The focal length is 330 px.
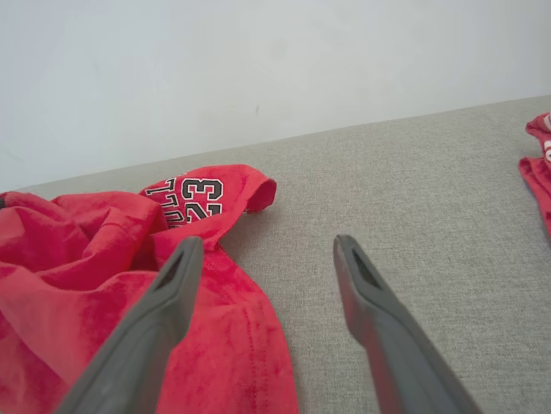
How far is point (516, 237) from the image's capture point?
19.4cm

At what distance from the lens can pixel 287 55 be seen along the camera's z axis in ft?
1.742

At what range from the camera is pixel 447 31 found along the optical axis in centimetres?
48.3

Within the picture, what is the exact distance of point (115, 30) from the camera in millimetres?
543

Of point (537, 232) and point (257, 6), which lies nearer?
point (537, 232)

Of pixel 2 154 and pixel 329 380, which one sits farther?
pixel 2 154

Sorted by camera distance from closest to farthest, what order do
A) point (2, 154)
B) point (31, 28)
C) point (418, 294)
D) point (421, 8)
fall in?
point (418, 294), point (421, 8), point (31, 28), point (2, 154)

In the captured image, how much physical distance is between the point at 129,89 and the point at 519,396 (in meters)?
0.659

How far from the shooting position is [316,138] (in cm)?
39.0

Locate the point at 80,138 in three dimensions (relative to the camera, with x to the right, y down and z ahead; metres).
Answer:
(-0.398, -0.139, 0.668)

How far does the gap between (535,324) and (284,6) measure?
1.657 feet

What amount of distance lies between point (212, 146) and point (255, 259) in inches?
17.69

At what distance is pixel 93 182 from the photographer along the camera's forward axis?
43.1 centimetres

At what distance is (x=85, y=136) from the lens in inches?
26.10

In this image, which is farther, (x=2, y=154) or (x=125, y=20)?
(x=2, y=154)

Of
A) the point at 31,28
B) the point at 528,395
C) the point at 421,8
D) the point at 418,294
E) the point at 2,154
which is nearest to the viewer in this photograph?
the point at 528,395

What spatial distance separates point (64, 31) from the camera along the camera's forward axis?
1.815 feet

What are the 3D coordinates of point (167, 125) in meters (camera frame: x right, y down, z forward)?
(-0.206, -0.155, 0.627)

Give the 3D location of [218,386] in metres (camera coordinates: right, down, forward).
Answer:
(-0.025, 0.076, 0.139)

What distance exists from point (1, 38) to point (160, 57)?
0.984ft

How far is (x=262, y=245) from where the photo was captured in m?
0.239

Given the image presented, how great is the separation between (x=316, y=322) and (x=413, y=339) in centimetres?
11.7

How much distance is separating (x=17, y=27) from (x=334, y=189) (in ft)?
2.114
